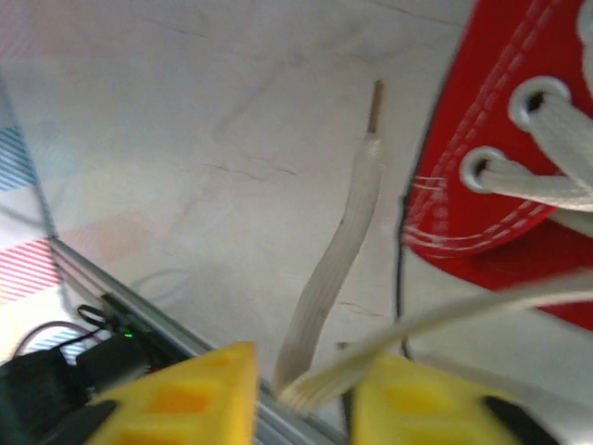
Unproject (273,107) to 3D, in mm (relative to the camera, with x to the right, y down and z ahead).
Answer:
(-8, -53, 165)

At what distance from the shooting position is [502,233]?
7.6cm

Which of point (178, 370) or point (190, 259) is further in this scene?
point (190, 259)

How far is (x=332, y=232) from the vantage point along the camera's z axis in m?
0.167

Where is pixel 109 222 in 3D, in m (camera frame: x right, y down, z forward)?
(-0.182, -0.002, 0.361)

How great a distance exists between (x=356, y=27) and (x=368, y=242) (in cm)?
8.2

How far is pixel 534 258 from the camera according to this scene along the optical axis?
3.02 inches

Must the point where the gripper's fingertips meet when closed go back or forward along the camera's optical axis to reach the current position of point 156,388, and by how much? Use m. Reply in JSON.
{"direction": "back", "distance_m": 0.024}

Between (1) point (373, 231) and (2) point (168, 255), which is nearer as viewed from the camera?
(1) point (373, 231)

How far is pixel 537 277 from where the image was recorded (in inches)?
3.01

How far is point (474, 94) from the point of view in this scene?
76 mm

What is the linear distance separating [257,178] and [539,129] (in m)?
0.140

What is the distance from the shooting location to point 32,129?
43.3 cm

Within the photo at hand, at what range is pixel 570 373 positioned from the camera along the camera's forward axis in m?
0.078

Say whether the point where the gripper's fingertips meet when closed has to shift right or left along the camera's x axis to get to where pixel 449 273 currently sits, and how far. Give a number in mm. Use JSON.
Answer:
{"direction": "right", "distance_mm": 36}

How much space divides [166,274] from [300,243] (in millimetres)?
171

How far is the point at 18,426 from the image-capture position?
28.6 cm

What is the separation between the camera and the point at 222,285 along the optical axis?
0.819 feet

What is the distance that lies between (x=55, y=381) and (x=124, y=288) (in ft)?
0.377

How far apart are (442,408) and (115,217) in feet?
1.126

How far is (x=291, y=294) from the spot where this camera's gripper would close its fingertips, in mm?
110

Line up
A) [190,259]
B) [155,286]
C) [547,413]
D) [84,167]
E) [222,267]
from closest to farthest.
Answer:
[547,413] < [222,267] < [190,259] < [155,286] < [84,167]

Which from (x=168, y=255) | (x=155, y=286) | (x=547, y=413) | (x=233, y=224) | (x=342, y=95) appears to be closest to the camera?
(x=547, y=413)

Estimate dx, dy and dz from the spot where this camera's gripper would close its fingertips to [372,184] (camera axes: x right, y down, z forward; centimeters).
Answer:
(3.0, -5.0, 5.1)

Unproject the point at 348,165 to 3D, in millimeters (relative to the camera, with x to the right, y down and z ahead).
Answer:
(23, -24, 148)
